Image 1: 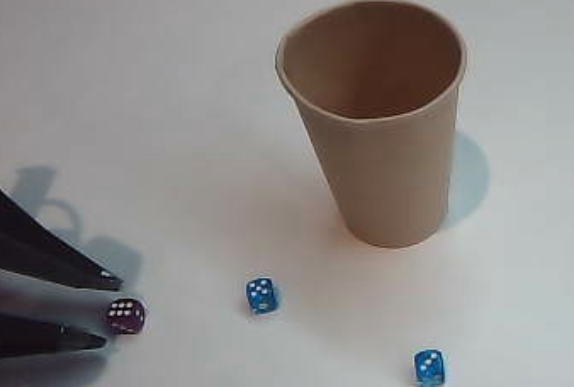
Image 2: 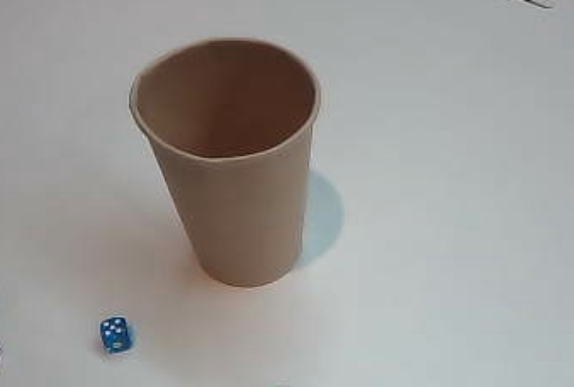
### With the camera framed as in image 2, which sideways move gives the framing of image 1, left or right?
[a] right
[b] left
b

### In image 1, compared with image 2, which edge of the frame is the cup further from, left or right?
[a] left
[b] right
a

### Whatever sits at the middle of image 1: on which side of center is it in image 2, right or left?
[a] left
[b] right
a

